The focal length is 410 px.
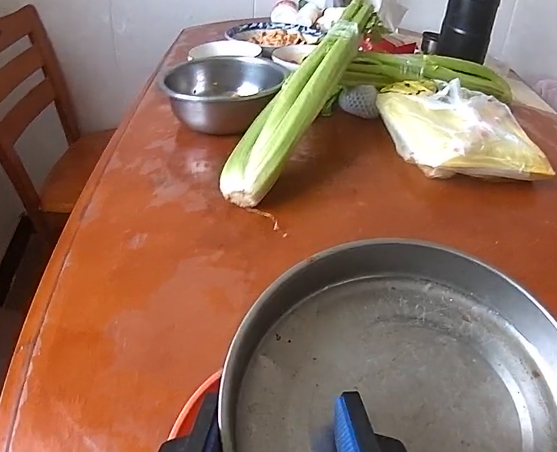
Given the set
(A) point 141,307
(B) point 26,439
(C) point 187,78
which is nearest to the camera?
(B) point 26,439

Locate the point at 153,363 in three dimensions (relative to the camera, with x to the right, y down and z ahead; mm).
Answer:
(-88, 93, 265)

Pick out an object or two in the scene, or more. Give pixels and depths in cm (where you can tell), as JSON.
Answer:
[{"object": "yellow bag", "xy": [465, 137], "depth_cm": 41.5}, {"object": "black flask", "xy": [470, 3], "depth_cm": 63.3}, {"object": "steel bowl", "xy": [217, 88]}]

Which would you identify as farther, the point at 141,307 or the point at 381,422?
the point at 141,307

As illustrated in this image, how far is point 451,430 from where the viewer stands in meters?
0.119

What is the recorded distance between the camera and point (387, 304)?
0.147 metres

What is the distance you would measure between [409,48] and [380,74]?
191mm

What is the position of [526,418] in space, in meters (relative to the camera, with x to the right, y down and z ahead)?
(0.094, 0.068, 0.121)

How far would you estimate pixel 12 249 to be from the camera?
47.54 inches

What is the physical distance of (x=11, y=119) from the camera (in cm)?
83.3

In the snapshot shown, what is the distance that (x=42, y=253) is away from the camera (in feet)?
4.129

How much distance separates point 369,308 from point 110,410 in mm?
192

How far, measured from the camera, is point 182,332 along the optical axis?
0.285 metres

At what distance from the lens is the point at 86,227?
371 mm

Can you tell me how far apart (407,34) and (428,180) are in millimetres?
756

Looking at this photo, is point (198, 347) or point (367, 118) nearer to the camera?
point (198, 347)

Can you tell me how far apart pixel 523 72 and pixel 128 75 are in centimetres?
125.4

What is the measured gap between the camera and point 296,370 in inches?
5.02
